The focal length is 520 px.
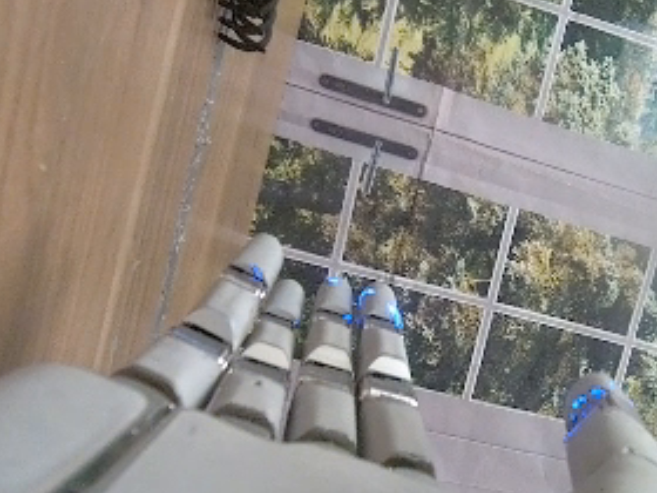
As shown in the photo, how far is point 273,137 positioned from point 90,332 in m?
0.391

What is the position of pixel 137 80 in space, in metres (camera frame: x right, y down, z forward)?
(-0.081, -0.066, 0.262)

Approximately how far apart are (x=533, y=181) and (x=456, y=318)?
0.591 ft

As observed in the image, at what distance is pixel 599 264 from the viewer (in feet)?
2.039

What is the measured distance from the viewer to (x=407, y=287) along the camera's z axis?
631 mm

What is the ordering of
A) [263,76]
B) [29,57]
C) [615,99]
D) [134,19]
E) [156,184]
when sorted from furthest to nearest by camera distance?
[615,99], [263,76], [156,184], [134,19], [29,57]

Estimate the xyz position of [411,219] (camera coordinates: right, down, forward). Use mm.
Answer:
(104, -28, 629)

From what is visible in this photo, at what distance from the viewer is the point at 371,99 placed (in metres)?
0.627

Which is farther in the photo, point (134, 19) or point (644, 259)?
point (644, 259)

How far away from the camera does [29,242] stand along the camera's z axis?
20.8cm

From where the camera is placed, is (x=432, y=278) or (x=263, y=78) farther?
(x=432, y=278)

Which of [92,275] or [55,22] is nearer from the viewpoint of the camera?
[55,22]

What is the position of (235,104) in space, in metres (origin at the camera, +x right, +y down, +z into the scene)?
(-0.066, -0.097, 0.435)

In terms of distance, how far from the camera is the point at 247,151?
51.1 centimetres

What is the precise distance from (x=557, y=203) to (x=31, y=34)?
22.57 inches

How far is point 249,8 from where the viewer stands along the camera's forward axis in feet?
1.076

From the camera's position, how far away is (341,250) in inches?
24.89

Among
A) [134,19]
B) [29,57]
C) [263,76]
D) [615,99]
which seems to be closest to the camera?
[29,57]

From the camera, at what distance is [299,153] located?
63.1cm

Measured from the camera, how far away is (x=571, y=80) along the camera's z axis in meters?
0.616

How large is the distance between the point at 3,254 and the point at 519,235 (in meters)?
0.550

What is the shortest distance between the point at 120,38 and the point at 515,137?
0.492 meters

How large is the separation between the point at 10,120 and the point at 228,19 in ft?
0.626
